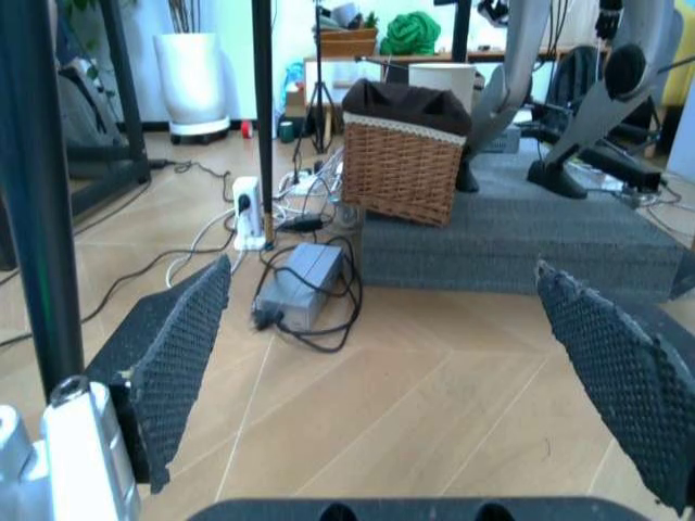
Relative to the camera, the white power strip at (250, 212) is deeper than the dark grey mat at (521, 232) by 19.8 cm.
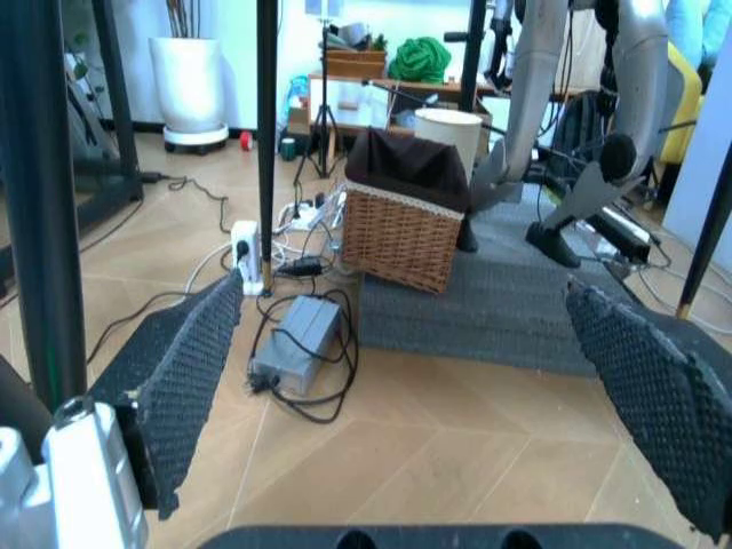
Relative to the camera, point (273, 236) is deeper than the wicker basket at (403, 222) by 53.5 cm.
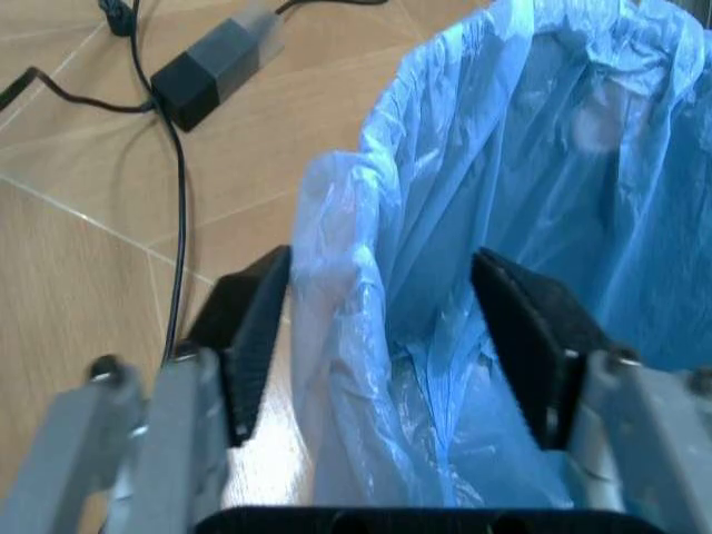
Relative to the camera, point (88, 88) is deeper than point (510, 169) by 21.3 cm.
